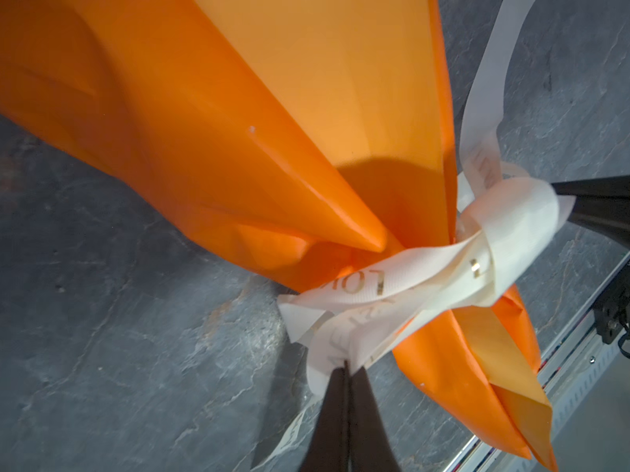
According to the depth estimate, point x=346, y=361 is ninety-three millimetres from the camera.
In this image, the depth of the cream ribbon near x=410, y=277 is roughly eighty-nine millimetres.
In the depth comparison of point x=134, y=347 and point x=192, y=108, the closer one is point x=192, y=108.
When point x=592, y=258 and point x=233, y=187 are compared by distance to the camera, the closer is point x=233, y=187.
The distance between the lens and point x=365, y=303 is ninety-five millimetres.
